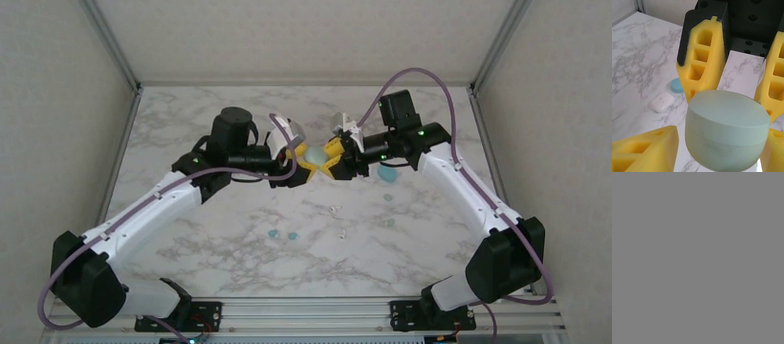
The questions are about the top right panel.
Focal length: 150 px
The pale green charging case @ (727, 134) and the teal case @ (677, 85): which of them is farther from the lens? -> teal case
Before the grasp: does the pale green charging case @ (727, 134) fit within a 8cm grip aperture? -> yes
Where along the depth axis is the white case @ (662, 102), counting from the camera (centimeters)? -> 38
